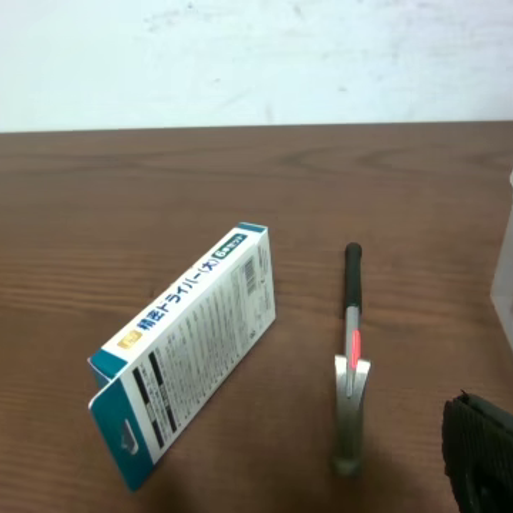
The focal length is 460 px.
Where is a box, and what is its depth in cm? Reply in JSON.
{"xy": [163, 364], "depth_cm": 23.0}
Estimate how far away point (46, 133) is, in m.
0.656
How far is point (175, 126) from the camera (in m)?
0.627
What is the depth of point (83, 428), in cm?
27.5
